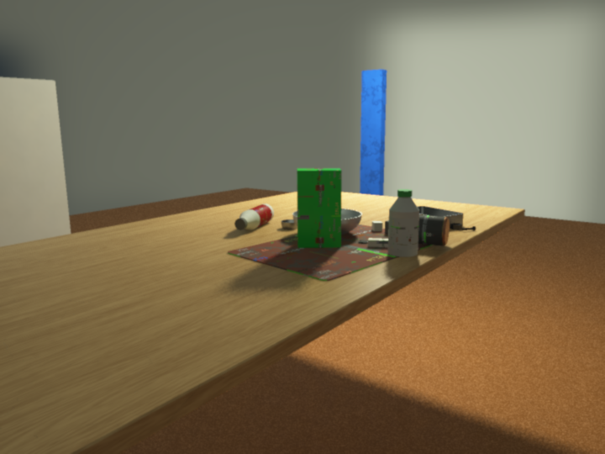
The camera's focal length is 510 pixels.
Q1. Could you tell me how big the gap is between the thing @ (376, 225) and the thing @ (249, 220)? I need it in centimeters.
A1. 28.4

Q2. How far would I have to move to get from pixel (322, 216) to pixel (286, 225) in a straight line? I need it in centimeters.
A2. 23.3

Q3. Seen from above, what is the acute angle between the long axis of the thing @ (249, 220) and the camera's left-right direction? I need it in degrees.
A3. 72

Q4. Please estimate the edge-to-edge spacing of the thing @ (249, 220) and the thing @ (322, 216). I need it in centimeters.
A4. 16.8

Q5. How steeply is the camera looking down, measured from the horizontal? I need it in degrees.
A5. 12

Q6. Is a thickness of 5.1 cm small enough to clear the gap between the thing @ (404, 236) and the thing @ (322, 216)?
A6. Yep.

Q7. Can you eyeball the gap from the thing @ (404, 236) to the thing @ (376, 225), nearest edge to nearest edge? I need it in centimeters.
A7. 18.9

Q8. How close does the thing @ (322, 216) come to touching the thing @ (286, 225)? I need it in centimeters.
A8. 16.1

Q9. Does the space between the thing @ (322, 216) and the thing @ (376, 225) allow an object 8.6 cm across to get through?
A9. Yep.

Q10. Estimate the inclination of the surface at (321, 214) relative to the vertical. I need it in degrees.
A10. 0

